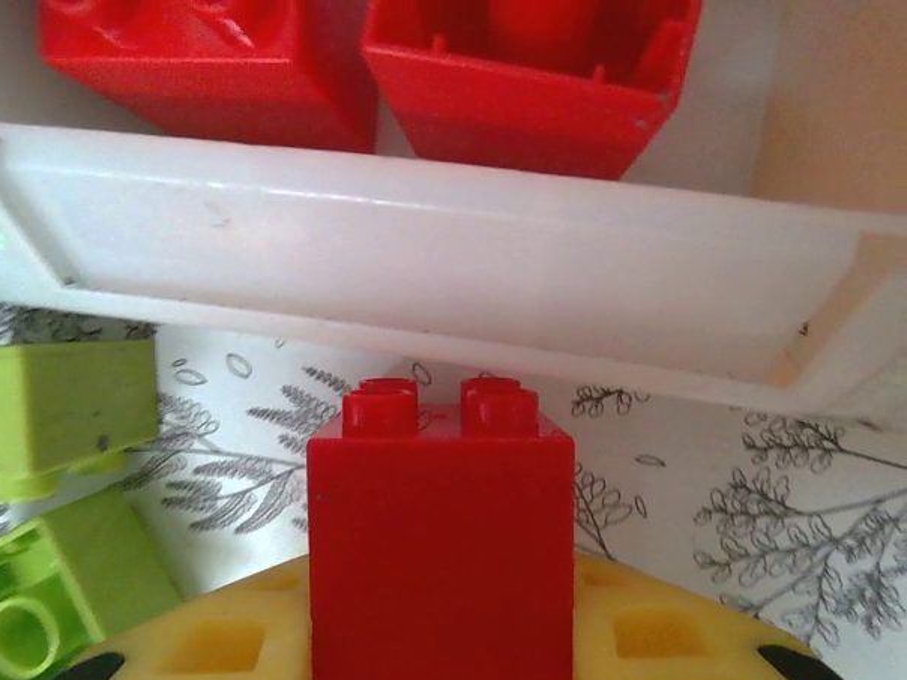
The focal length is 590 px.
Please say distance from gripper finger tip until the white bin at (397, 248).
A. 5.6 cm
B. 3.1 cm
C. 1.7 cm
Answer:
A.
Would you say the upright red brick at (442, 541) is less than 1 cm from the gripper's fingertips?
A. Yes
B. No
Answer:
B.
